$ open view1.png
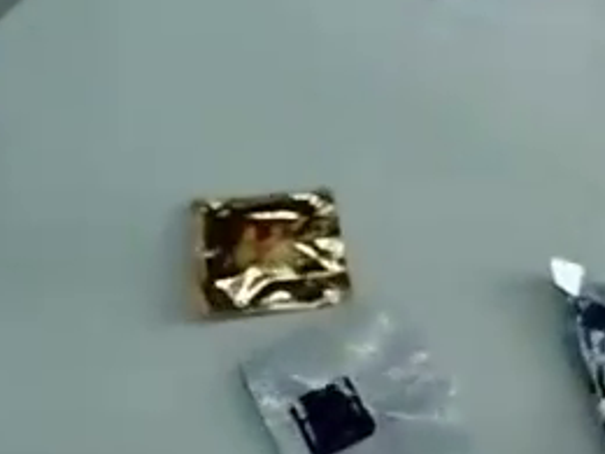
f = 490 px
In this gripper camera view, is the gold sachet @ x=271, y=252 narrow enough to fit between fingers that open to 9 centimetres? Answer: yes
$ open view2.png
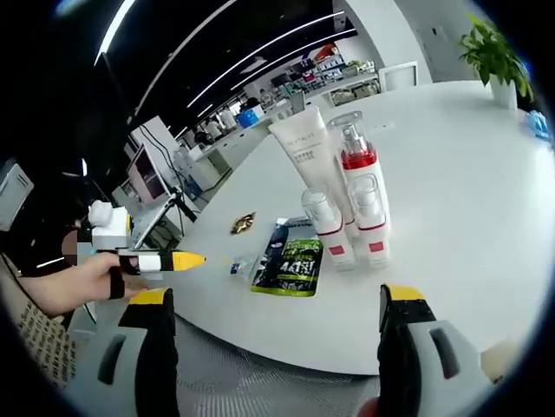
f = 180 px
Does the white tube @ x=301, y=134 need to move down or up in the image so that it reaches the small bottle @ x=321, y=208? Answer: down
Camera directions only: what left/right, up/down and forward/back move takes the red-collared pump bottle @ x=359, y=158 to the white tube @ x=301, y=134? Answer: left by 5.5 centimetres, up by 2.9 centimetres, forward by 1.9 centimetres
